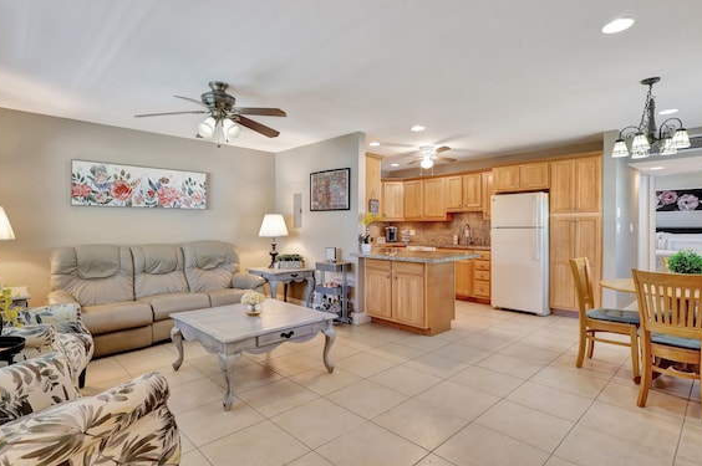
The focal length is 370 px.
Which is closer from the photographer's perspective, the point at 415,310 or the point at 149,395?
the point at 149,395

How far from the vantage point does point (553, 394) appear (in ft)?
9.30

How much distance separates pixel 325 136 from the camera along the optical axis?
5.04 meters

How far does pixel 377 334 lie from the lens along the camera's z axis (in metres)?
4.40

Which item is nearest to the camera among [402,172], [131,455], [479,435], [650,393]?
[131,455]

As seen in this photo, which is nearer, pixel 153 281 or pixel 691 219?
pixel 153 281

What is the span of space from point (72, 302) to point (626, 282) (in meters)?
5.06

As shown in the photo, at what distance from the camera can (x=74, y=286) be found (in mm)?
3789

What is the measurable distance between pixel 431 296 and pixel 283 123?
270cm

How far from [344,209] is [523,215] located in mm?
2596

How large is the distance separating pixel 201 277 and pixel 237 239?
1.07m

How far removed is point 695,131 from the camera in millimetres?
4694

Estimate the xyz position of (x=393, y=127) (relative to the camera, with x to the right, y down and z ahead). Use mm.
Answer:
(529, -1320, 4607)

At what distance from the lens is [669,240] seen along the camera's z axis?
849 cm

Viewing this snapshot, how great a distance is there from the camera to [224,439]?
218 centimetres

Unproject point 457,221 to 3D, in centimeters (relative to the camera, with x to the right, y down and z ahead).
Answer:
(202, -21, 707)

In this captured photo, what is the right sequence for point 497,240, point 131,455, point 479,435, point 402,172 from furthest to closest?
point 402,172
point 497,240
point 479,435
point 131,455

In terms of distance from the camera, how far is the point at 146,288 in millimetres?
4218

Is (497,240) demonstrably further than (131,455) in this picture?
Yes

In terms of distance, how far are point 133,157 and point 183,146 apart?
0.67 m

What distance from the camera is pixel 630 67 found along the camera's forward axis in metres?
2.95

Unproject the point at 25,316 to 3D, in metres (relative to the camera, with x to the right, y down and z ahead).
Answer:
(-2.47, 0.63, 2.71)

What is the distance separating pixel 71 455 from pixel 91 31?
2454mm
